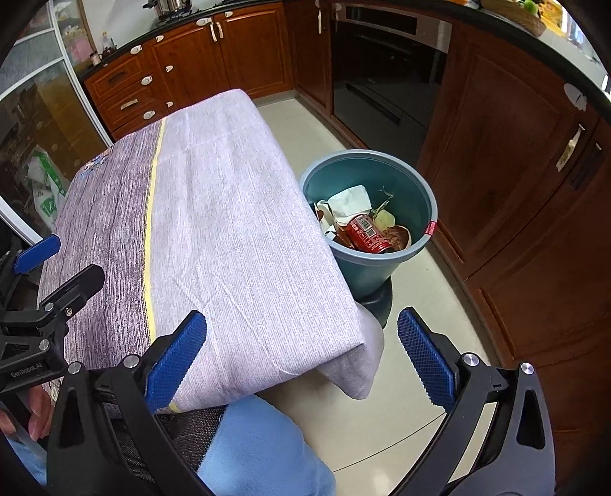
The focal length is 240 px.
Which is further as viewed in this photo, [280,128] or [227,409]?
[280,128]

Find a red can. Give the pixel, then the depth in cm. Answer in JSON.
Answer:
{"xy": [366, 232], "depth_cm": 41.5}

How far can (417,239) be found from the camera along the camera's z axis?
0.377 m

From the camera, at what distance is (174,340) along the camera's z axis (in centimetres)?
8.0

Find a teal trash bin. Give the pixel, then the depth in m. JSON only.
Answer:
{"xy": [420, 183], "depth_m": 0.368}

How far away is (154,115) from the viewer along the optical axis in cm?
106.8

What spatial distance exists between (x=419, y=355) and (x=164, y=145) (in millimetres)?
536

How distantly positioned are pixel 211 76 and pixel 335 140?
0.850 m

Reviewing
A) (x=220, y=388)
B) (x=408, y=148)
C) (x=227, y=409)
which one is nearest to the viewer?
(x=220, y=388)

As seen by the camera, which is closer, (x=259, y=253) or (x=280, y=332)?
(x=280, y=332)

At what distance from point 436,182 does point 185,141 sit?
672mm

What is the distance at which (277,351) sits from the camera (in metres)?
0.202

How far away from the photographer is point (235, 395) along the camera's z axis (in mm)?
190

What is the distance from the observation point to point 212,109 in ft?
1.485

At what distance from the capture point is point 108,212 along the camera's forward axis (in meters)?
0.322

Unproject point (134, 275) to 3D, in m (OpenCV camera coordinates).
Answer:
(-0.224, 0.039, 0.253)

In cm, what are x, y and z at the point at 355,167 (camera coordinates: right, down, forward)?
(10.4, -15.6, 43.7)

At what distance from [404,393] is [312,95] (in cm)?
146.3

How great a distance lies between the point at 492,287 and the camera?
0.498m
